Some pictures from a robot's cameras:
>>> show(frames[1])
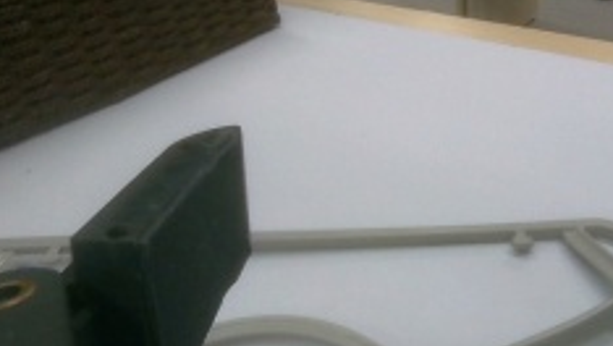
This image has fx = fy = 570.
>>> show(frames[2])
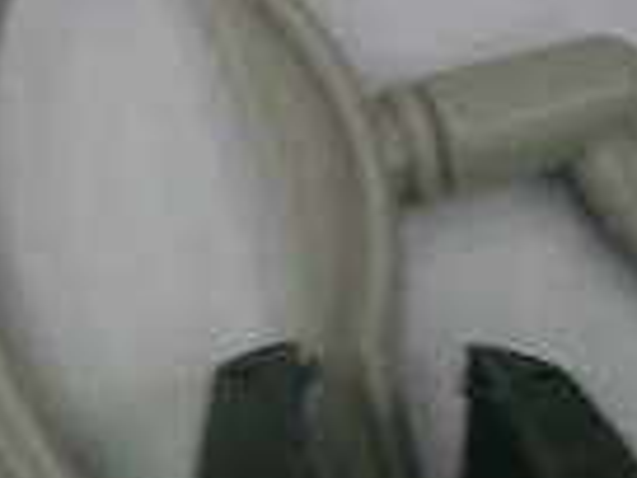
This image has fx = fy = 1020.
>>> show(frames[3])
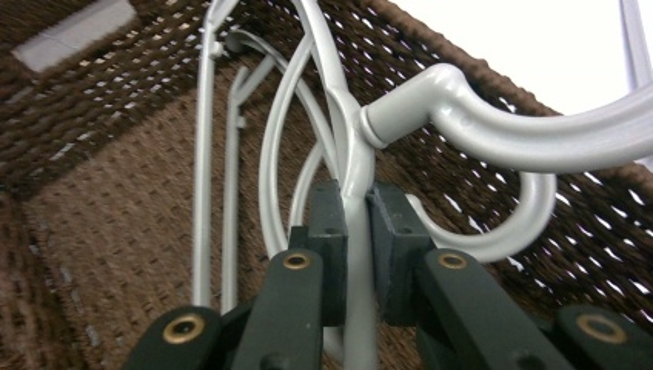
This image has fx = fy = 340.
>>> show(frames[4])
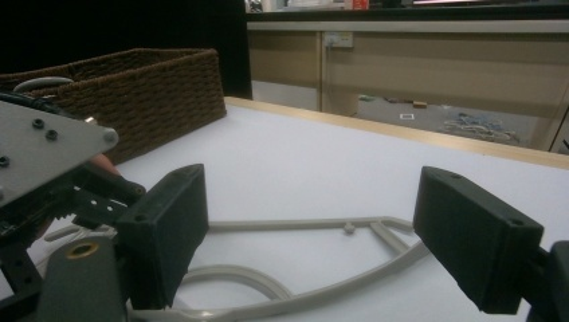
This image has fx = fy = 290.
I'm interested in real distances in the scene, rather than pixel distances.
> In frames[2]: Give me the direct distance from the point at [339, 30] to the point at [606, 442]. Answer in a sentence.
distance from the point at [339, 30] to the point at [606, 442] is roughly 0.061 metres
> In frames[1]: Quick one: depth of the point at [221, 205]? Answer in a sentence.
The camera sees the point at [221, 205] at a depth of 0.089 metres.
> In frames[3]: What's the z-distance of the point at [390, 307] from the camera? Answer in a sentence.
Measured from the camera, the point at [390, 307] is 0.079 metres away.
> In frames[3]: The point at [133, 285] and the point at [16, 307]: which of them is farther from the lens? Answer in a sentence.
Depth comparison of the point at [133, 285] and the point at [16, 307]: the farther is the point at [133, 285].
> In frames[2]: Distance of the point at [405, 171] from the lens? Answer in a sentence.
The point at [405, 171] lies at roughly 0.111 metres from the camera.
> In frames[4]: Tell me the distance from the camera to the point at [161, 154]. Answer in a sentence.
The distance between the lens and the point at [161, 154] is 0.440 metres.
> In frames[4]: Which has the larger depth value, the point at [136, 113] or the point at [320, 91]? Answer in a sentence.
Looking at the point at [136, 113] and the point at [320, 91], the one further back is the point at [320, 91].
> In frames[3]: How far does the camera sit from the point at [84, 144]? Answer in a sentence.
From the look of it, the point at [84, 144] is 0.276 metres from the camera.
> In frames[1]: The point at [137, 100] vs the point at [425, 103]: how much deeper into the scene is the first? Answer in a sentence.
Along the viewing axis, the point at [137, 100] lies beyond the point at [425, 103] by 0.068 metres.
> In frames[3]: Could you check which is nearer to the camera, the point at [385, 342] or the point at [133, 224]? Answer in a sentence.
Between the point at [385, 342] and the point at [133, 224], the one closer to the camera is the point at [385, 342].
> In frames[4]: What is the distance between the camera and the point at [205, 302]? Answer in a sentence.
Measured from the camera, the point at [205, 302] is 0.219 metres away.
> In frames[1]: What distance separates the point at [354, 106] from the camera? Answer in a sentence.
From the lens, the point at [354, 106] is about 0.408 metres away.
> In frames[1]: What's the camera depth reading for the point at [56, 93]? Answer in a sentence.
The range from the camera to the point at [56, 93] is 0.434 metres.
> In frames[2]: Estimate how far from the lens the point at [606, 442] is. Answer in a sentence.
Seen from the camera, the point at [606, 442] lies at a depth of 0.077 metres.
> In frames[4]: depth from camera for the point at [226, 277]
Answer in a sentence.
The photo places the point at [226, 277] at a depth of 0.238 metres.
